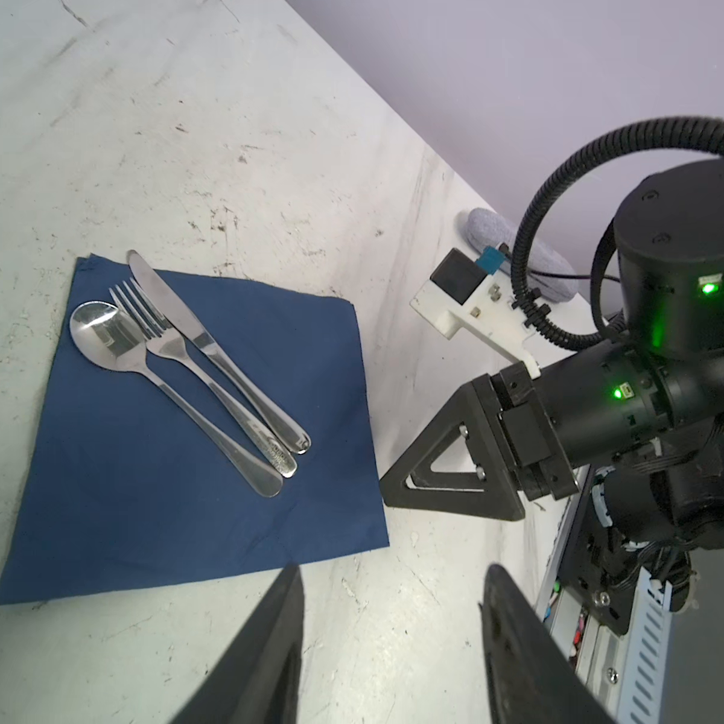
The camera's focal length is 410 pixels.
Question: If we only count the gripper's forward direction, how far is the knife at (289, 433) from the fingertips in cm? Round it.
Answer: 18

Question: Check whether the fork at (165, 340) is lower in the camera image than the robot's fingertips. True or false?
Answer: false

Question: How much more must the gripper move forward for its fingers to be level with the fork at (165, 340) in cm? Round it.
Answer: 20

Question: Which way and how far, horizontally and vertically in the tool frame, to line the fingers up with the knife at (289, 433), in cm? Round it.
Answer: left: 7 and down: 9

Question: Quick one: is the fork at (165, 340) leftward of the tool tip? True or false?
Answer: true

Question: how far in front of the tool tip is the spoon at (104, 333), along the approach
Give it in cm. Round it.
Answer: 18

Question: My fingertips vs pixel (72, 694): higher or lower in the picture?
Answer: higher

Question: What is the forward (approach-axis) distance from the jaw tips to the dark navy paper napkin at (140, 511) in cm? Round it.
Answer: 11

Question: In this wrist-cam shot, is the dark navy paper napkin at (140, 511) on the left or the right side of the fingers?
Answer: left

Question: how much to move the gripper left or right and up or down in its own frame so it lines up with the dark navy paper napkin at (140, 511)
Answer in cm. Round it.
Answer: left: 15 and down: 9

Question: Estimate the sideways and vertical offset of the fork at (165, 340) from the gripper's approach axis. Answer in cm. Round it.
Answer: left: 16 and down: 3

